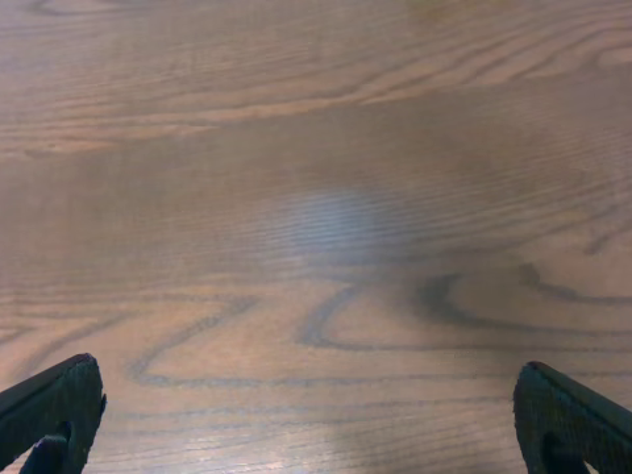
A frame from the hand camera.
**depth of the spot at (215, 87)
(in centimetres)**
43.8cm

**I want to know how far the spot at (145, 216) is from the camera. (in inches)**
15.1in

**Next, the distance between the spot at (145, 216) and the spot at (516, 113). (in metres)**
0.348m

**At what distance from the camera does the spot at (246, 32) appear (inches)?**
18.5in

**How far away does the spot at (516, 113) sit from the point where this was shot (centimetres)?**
38.6cm

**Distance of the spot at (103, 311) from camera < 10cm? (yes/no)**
no

